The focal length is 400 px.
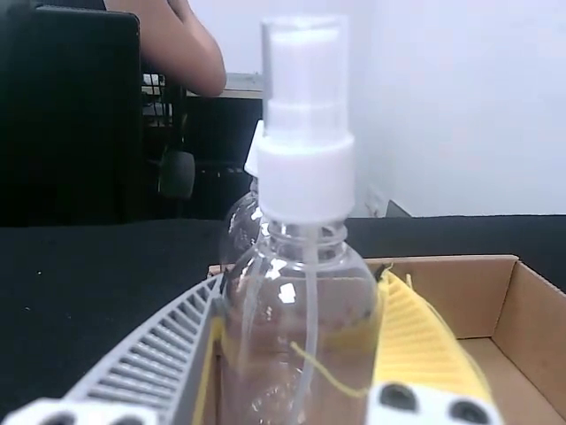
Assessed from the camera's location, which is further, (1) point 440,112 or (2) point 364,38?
(2) point 364,38

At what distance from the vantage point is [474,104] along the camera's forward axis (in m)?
0.952

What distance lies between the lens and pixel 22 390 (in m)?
0.189

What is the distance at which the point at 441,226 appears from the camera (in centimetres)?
38.9

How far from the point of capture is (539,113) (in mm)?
780

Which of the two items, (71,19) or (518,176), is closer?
(71,19)

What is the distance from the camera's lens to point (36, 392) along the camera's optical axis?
18.9 centimetres

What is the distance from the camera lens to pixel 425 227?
1.256 ft

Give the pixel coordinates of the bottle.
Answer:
[292,346]

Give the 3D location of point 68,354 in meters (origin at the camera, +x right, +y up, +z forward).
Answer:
(-0.107, -0.076, 0.211)

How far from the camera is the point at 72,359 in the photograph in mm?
208

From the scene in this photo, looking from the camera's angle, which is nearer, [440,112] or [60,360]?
[60,360]

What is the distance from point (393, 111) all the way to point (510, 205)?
1.838ft

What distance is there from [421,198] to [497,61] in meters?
0.405

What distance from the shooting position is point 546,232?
1.305ft

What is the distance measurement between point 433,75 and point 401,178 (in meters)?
0.311

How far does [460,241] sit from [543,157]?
0.548 meters

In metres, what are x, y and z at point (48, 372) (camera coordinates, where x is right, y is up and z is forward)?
(-0.112, -0.081, 0.200)
